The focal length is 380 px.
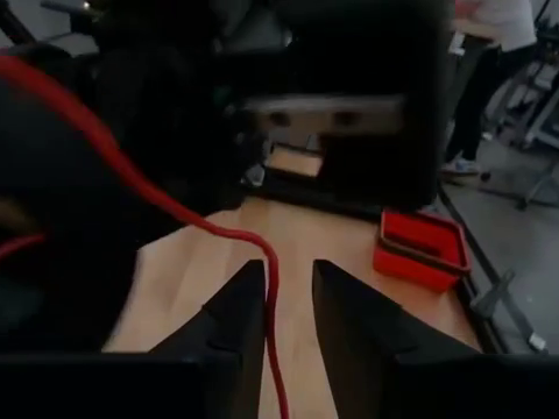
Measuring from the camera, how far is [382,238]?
47.6 cm

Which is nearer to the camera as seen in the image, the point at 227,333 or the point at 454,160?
the point at 227,333

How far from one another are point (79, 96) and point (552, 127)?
118.11 inches

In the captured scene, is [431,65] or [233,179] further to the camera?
[233,179]

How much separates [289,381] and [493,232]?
2241 millimetres

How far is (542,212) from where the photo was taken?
101.58 inches

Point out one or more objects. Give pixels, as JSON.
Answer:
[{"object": "red wire", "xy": [271, 285]}]

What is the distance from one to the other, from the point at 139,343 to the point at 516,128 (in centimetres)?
386.6

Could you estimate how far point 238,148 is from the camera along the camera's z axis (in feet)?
0.394

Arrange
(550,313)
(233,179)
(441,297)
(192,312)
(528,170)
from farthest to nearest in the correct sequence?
(528,170) → (550,313) → (441,297) → (192,312) → (233,179)

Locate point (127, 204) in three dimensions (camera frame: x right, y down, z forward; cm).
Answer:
(-4.4, -0.1, 10.6)

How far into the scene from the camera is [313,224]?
0.556 meters

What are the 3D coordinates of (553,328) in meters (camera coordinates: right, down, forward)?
(1.164, 0.509, 1.671)

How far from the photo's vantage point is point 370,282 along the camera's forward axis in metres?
0.480

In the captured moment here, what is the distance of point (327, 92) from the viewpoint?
0.103 meters

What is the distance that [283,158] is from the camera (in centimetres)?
68.6

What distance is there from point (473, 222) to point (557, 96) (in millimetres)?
997

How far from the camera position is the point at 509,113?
139.38 inches
